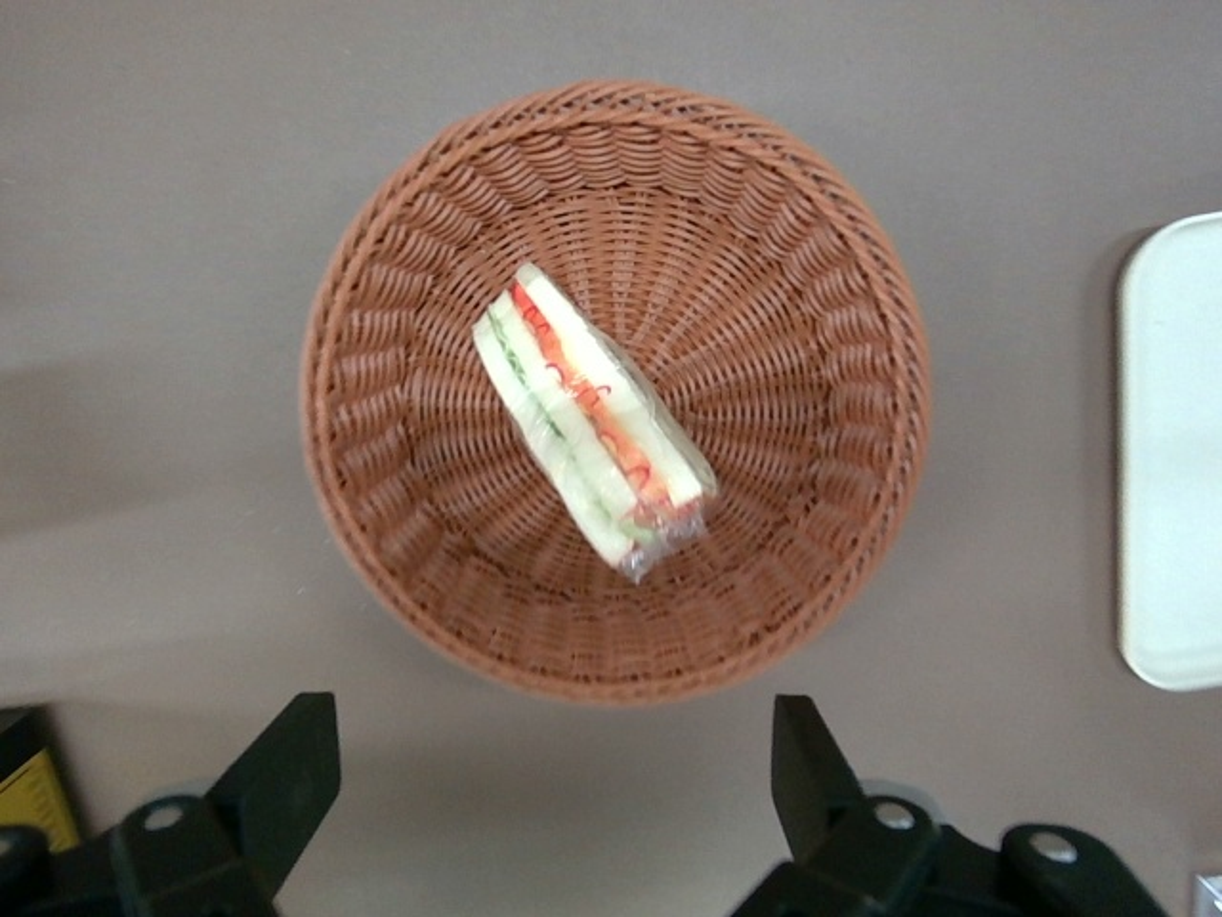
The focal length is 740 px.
1. What would you say the width of the round reddish-brown basket is?
[A] 11 inches [B] 6 inches
[A]
2. how far is it the sandwich located at (583, 419) to the cream tray located at (1175, 476)
[A] 7 inches [B] 13 inches [C] 27 inches
[B]
3. Please identify which of the sandwich and the cream tray is nearest the camera.
[A] the sandwich [B] the cream tray
[A]
4. Report the depth value at the round reddish-brown basket.
[A] 40 inches [B] 24 inches [C] 15 inches
[C]
